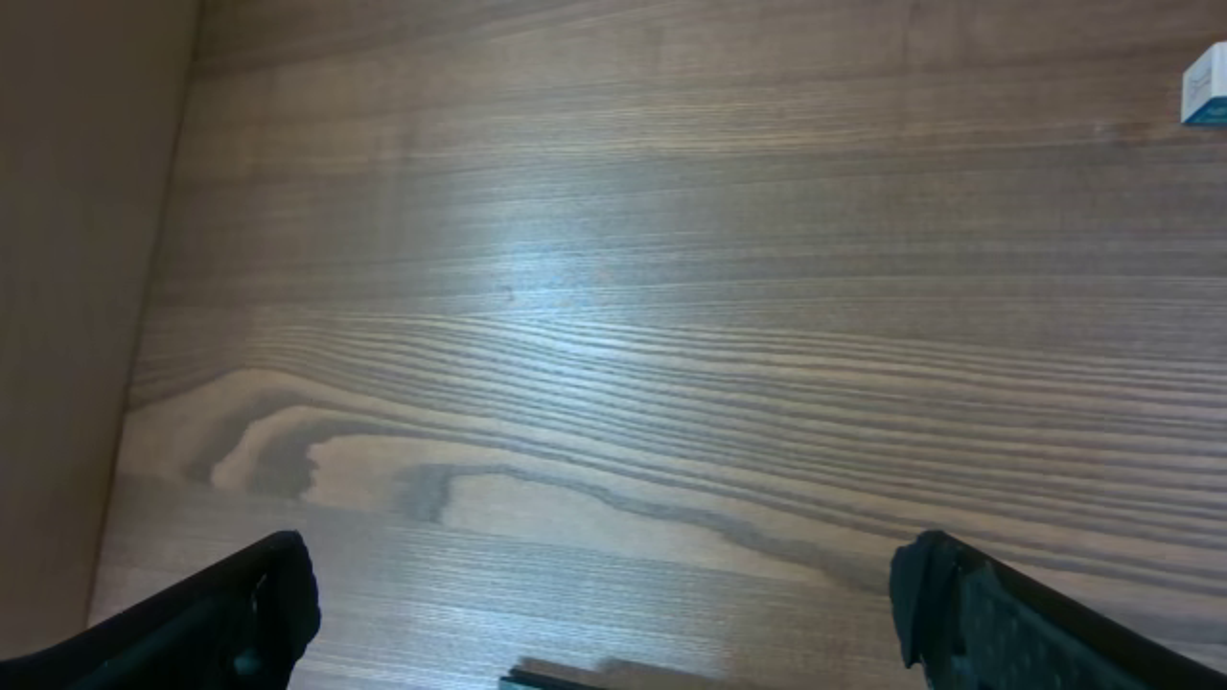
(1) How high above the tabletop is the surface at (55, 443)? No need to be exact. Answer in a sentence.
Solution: Relative to the tabletop, the height of the surface at (55, 443) is 47 mm.
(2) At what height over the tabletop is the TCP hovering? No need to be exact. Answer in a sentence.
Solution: The tool tip's height over the tabletop is 306 mm.
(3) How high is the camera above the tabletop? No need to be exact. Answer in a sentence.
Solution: The lens's height over the tabletop is 400 mm.
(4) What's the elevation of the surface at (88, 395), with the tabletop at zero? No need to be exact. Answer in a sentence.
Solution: Relative to the tabletop, the height of the surface at (88, 395) is 30 mm.
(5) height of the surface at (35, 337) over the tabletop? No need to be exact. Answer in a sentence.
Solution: The surface at (35, 337) is 76 mm above the tabletop.
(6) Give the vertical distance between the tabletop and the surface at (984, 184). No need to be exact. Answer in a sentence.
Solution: The surface at (984, 184) is 0 mm above the tabletop.
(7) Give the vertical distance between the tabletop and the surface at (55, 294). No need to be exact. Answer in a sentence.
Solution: The surface at (55, 294) is 70 mm above the tabletop.
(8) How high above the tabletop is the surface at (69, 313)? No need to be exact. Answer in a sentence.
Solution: Relative to the tabletop, the height of the surface at (69, 313) is 58 mm.
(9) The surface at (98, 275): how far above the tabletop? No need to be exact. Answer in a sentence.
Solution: The surface at (98, 275) is 43 mm above the tabletop.
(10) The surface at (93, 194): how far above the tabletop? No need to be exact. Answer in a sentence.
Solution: The surface at (93, 194) is 59 mm above the tabletop.
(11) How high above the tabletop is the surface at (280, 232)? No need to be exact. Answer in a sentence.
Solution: Relative to the tabletop, the height of the surface at (280, 232) is 0 mm.
